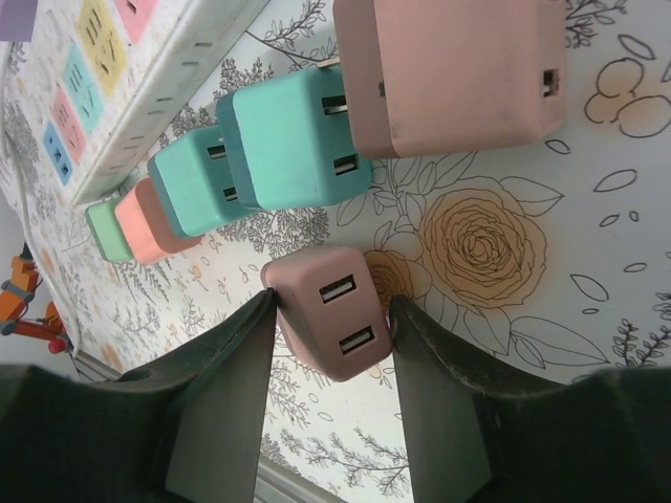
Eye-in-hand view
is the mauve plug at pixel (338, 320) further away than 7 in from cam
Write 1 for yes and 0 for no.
0
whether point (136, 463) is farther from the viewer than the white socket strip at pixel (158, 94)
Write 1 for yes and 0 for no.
0
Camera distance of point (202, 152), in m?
0.164 m
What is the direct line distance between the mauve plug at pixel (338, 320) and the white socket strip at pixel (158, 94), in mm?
121 mm
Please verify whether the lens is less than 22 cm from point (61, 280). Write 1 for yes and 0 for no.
0
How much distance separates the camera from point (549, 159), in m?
0.101 m
